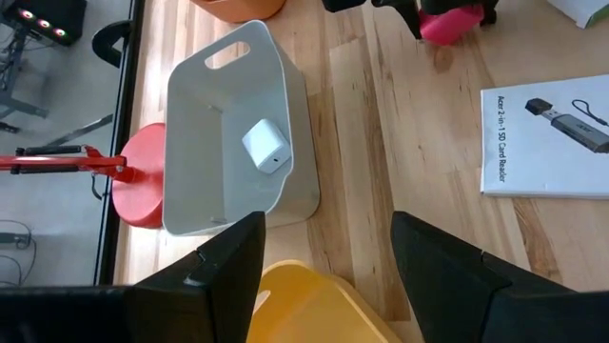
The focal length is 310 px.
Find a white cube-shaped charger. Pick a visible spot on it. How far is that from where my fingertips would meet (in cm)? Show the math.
Where the fingertips would meet: at (335, 228), depth ≈ 11.0 cm
White cube-shaped charger: at (265, 146), depth ≈ 32.6 cm
Forward = object depth − fingertip depth = 32.6 − 11.0 = 21.6 cm
Right of the fingertips ≈ -5.4 cm
Down from the fingertips ≈ -4.9 cm
Straight-line distance = √(forward² + right² + down²) = √(21.6² + (-5.4)² + (-4.9)²) = 22.8 cm
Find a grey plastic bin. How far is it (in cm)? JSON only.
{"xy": [190, 113], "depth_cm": 36.3}
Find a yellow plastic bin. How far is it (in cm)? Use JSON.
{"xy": [304, 305], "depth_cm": 28.4}
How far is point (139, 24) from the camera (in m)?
0.579
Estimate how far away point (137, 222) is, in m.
0.408
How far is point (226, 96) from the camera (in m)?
0.391
